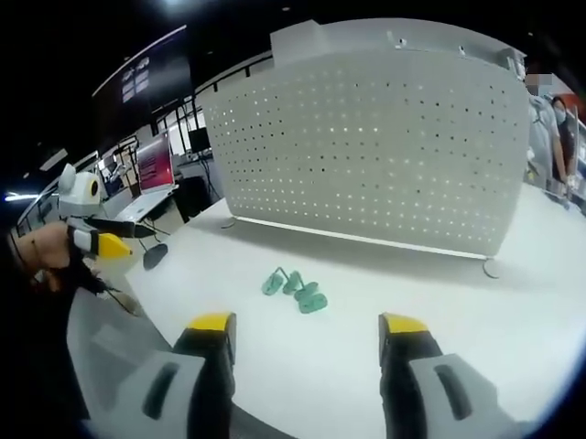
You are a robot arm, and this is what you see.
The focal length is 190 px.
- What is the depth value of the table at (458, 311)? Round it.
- 8 in
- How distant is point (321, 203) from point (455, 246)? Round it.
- 12 in
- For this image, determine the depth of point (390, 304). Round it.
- 10 in
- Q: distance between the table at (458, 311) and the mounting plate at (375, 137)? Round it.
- 12 in
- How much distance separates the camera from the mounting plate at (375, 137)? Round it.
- 11 in
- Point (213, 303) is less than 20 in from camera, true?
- yes
